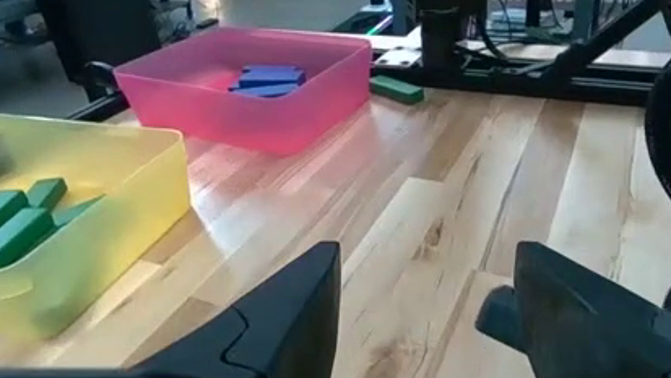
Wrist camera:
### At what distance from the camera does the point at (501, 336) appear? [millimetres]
215 mm

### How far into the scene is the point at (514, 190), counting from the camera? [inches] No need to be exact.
17 in

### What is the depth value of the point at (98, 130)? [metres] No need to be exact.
0.49 m

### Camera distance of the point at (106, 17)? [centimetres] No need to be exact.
336 cm

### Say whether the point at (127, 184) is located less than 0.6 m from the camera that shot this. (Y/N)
Y

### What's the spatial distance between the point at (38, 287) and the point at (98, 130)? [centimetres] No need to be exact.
19 cm

